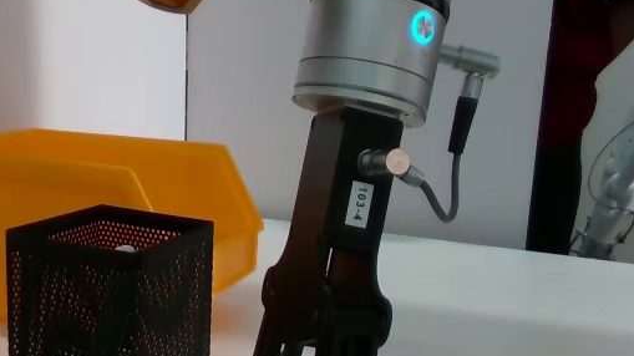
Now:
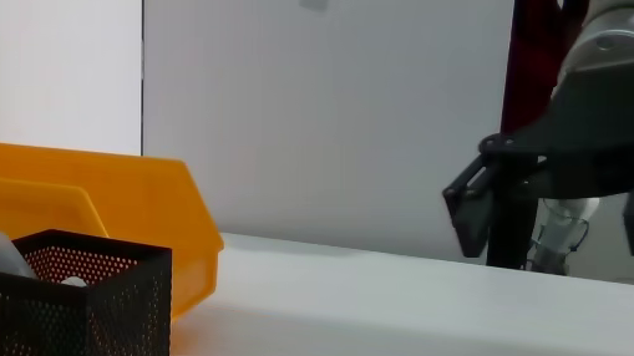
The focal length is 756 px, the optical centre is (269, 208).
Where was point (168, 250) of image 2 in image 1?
[210, 223]
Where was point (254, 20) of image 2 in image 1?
[295, 9]
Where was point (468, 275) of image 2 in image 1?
[506, 259]
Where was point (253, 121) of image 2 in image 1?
[293, 108]
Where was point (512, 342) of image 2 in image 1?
[546, 322]
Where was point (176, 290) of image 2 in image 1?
[218, 267]
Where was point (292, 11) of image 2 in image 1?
hidden
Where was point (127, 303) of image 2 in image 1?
[172, 270]
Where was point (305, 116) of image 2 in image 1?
hidden
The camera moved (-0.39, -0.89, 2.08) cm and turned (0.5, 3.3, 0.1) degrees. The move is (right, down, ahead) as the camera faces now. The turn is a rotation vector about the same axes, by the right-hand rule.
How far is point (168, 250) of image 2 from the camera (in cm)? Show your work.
In image 1: (210, 223)
Lens distortion: small
Without the rotation = (210, 223) rotated by (-0.5, -3.3, -0.1) degrees = (166, 230)
Disparity in y = 230 − 250 = -20 px
Pixels from centre = 230 − 208 = 22 px
Depth = (focal length × move down − pixels from centre × move ahead) / disparity = (756 × (-0.89) − 22 × 2.08) / (-20) = (-672.84 − 45.76) / (-20) = -718.6 / (-20) = 35.9 cm
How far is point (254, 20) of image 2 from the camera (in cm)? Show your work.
In image 1: (295, 9)
Lens distortion: small
Without the rotation = (295, 9) rotated by (-0.5, -3.3, -0.1) degrees = (251, 16)
Disparity in y = 16 − 20 = -4 px, too small to triangulate
Estimated depth ≈ 83.9 cm
